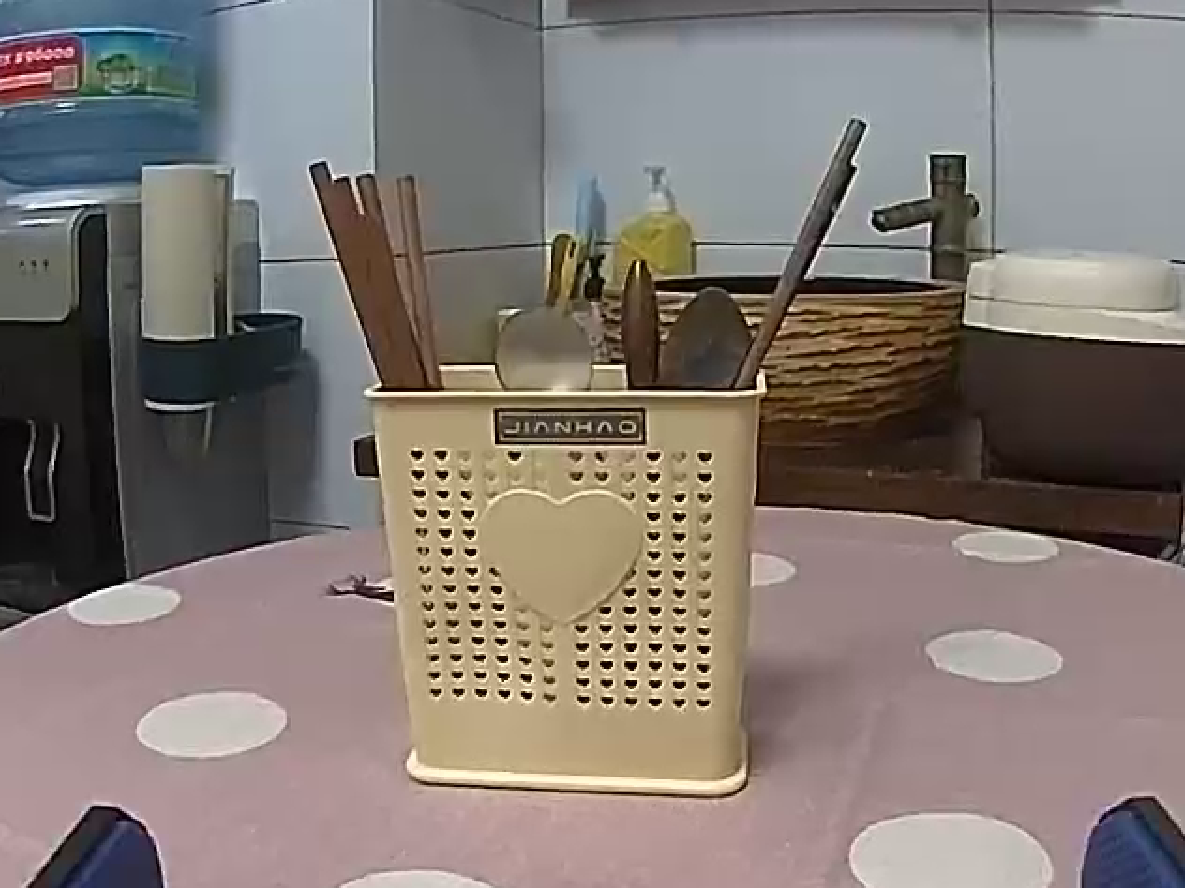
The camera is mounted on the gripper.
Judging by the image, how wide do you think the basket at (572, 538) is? 5.1in
